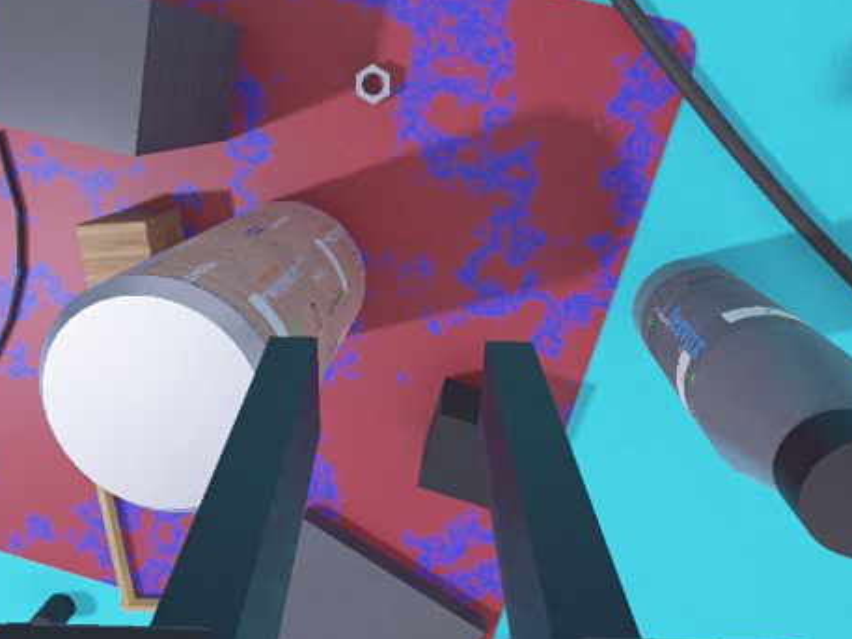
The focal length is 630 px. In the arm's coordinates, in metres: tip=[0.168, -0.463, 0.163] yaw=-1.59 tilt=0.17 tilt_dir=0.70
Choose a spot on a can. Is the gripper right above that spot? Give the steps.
Can: pixel (191, 347)
Going straight down, the gripper lands at: (448, 212)
Gap right in the image ≈ -0.055 m
Gap up in the image ≈ -0.014 m
Image right, in the arm's axes = (cos(yaw), sin(yaw)) = (cos(-1.59), sin(-1.59)) = (-0.019, -1.000)
Image up, in the arm's axes = (-sin(yaw), cos(yaw)) = (1.000, -0.019)
Move = gap right × image right + gap up × image up = -0.055 × (-0.019, -1.000) + (-0.014) × (1.000, -0.019) = (-0.013, 0.055) m
New position = tip + move = (0.168, -0.463) + (-0.013, 0.055) = (0.155, -0.408) m
Length of the move = √((-0.013)² + 0.055²) = 0.057 m
Lined up (within 0.02 m)? 0.057 ≥ 0.02, so no
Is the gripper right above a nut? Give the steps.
Nut: pixel (362, 84)
Going straight down, the gripper lands at: (448, 212)
Gap right in the image ≈ -0.035 m
Gap up in the image ≈ 0.049 m
Image right, in the arm's axes = (cos(yaw), sin(yaw)) = (cos(-1.59), sin(-1.59)) = (-0.019, -1.000)
Image up, in the arm's axes = (-sin(yaw), cos(yaw)) = (1.000, -0.019)
Move = gap right × image right + gap up × image up = -0.035 × (-0.019, -1.000) + 0.049 × (1.000, -0.019) = (0.050, 0.034) m
New position = tip + move = (0.168, -0.463) + (0.050, 0.034) = (0.218, -0.429) m
Length of the move = √(0.050² + 0.034²) = 0.060 m
Lined up (within 0.02 m)? 0.060 ≥ 0.02, so no
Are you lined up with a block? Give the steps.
Block: pixel (455, 446)
Going straight down, the gripper lands at: (448, 212)
Gap right in the image ≈ 0.009 m
Gap up in the image ≈ -0.086 m
Image right, in the arm's axes = (cos(yaw), sin(yaw)) = (cos(-1.59), sin(-1.59)) = (-0.019, -1.000)
Image up, in the arm's axes = (-sin(yaw), cos(yaw)) = (1.000, -0.019)
Move = gap right × image right + gap up × image up = 0.009 × (-0.019, -1.000) + (-0.086) × (1.000, -0.019) = (-0.086, -0.007) m
New position = tip + move = (0.168, -0.463) + (-0.086, -0.007) = (0.082, -0.470) m
Length of the move = √((-0.086)² + (-0.007)²) = 0.086 m
Lined up (within 0.02 m)? 0.086 ≥ 0.02, so no
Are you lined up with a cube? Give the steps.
Cube: pixel (125, 241)
Going straight down, the gripper lands at: (448, 212)
Gap right in the image ≈ -0.124 m
Gap up in the image ≈ -0.011 m
Image right, in the arm's axes = (cos(yaw), sin(yaw)) = (cos(-1.59), sin(-1.59)) = (-0.019, -1.000)
Image up, in the arm's axes = (-sin(yaw), cos(yaw)) = (1.000, -0.019)
Move = gap right × image right + gap up × image up = -0.124 × (-0.019, -1.000) + (-0.011) × (1.000, -0.019) = (-0.009, 0.124) m
New position = tip + move = (0.168, -0.463) + (-0.009, 0.124) = (0.159, -0.339) m
Length of the move = √((-0.009)² + 0.124²) = 0.124 m
Lined up (within 0.02 m)? 0.124 ≥ 0.02, so no
